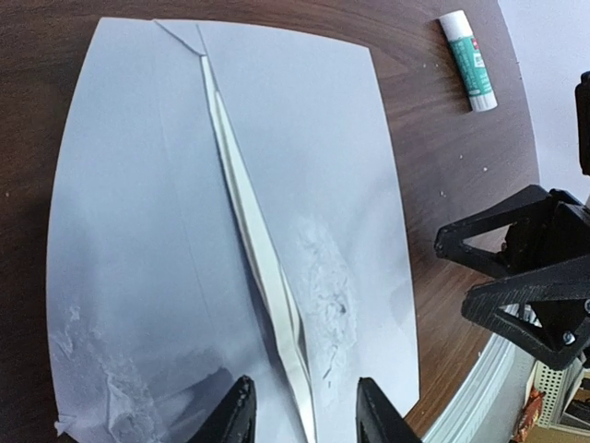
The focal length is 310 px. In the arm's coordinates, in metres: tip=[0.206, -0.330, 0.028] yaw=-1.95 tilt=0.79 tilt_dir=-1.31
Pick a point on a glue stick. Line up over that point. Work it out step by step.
Glue stick: at (455, 25)
Spot straight below the gripper: (278, 376)
Error right in the picture ≈ 0.158 m
Error up in the picture ≈ 0.222 m
Picture right, in the arm's axes = (cos(yaw), sin(yaw)) = (cos(-1.95), sin(-1.95)) = (-0.370, -0.929)
Picture up, in the arm's axes = (-sin(yaw), cos(yaw)) = (0.929, -0.370)
Move = error right × picture right + error up × picture up = 0.158 × (-0.370, -0.929) + 0.222 × (0.929, -0.370) = (0.148, -0.229) m
Target = tip + move = (0.206, -0.330) + (0.148, -0.229) = (0.354, -0.559) m
Length of the move = √(0.148² + (-0.229)²) = 0.273 m
Lined up before moving (within 0.02 m)? 0.273 ≥ 0.02, so no
